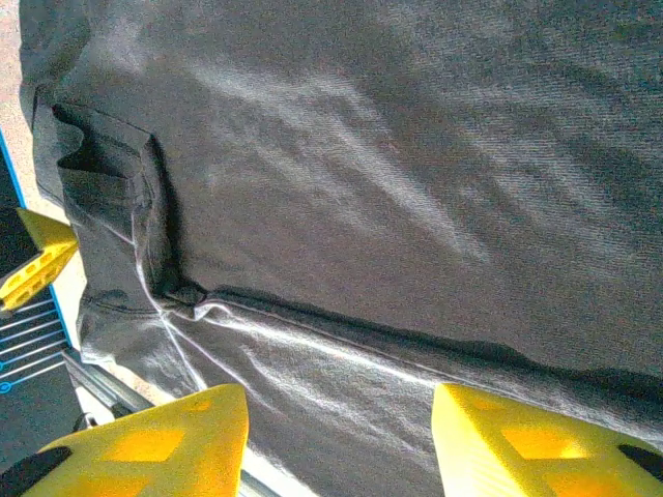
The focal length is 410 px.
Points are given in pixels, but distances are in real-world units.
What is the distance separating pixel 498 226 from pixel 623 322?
0.048 meters

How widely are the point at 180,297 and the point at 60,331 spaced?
521 millimetres

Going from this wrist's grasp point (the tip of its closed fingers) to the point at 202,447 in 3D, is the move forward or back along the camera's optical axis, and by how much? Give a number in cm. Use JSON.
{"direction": "back", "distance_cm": 2.7}

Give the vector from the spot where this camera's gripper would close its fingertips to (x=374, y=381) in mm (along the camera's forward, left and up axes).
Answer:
(112, -20, -31)

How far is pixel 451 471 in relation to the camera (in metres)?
0.081

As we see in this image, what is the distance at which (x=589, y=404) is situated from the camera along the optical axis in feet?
0.450

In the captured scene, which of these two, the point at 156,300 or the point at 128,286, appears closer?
the point at 156,300

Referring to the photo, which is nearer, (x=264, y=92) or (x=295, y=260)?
(x=264, y=92)

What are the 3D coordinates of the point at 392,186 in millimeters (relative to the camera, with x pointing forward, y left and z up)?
(165, -24, 27)

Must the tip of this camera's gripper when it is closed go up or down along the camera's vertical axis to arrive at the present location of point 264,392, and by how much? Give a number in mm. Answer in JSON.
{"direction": "down", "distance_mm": 63}

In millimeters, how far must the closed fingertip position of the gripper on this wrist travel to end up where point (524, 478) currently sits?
46

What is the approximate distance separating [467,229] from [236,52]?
0.142 metres

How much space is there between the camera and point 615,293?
124 millimetres

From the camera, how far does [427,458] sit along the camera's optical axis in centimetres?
19.6

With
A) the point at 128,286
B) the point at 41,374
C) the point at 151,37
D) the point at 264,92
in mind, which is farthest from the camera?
the point at 41,374

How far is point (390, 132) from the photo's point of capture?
15.8cm

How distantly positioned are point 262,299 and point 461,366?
0.127m

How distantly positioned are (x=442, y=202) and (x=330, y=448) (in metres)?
0.174

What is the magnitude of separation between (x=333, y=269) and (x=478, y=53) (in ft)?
0.369

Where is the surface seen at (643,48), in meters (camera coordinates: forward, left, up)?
(0.104, -0.080, 0.053)

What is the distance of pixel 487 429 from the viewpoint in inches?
2.67

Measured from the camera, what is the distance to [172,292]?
1.007 ft

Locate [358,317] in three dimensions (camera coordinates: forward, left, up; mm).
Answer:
(200, -13, -32)

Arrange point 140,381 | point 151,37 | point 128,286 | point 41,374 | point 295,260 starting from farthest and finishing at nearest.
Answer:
point 41,374 → point 140,381 → point 128,286 → point 151,37 → point 295,260

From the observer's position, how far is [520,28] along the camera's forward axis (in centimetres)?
12.0

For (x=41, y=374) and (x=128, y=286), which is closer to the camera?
(x=128, y=286)

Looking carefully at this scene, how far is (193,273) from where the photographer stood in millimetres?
296
